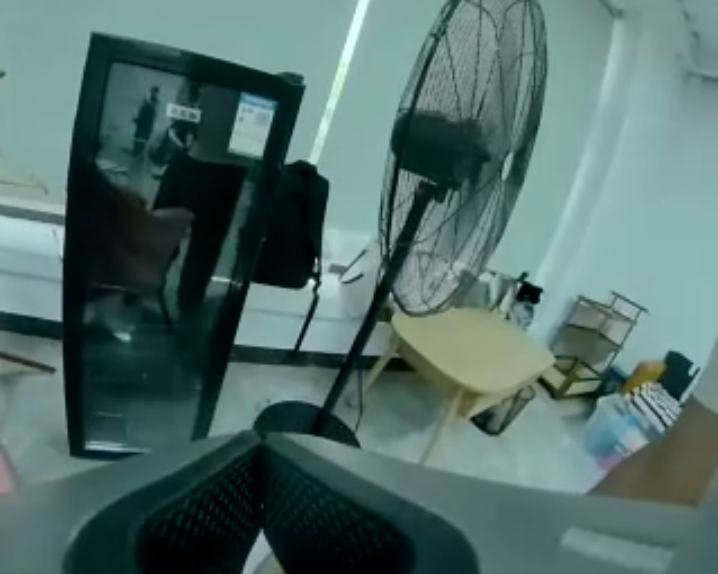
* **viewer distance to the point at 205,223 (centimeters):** 57.3
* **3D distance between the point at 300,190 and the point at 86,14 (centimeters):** 100.3
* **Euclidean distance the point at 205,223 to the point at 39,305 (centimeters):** 93.5
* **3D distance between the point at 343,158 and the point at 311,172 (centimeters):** 23.1
